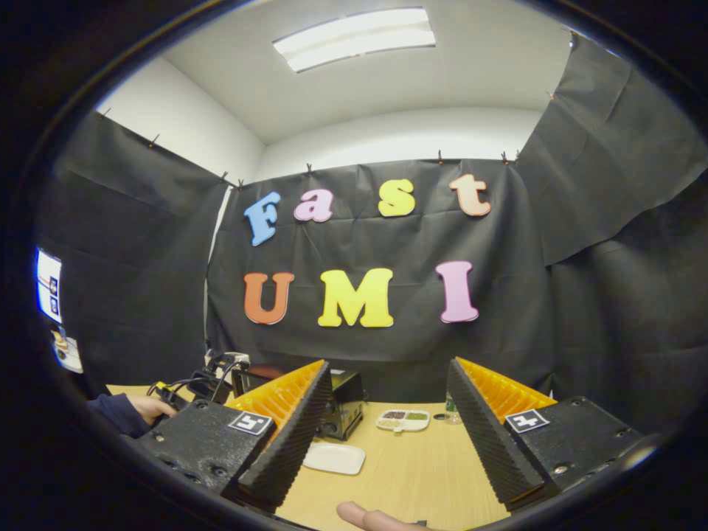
> Camera-to-spot at <308, 99> range?
approx. 72.9 in
> Camera-to-spot at <309, 316> range?
approx. 43.7 in
> Camera-to-spot at <571, 327> range?
approx. 22.6 in
> Camera-to-spot at <203, 179> range?
approx. 49.2 in
